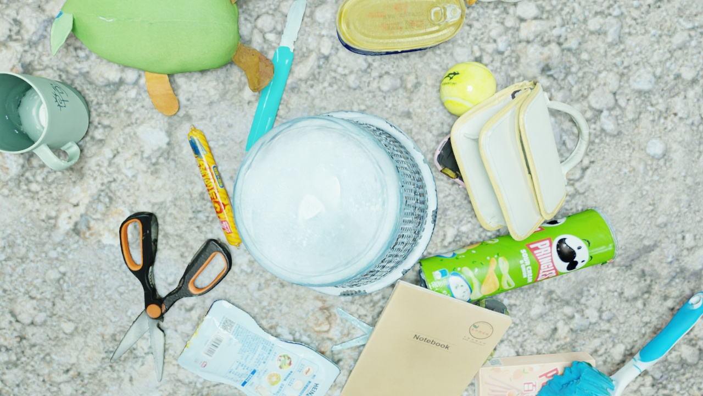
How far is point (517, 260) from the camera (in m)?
0.593
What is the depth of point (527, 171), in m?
0.560
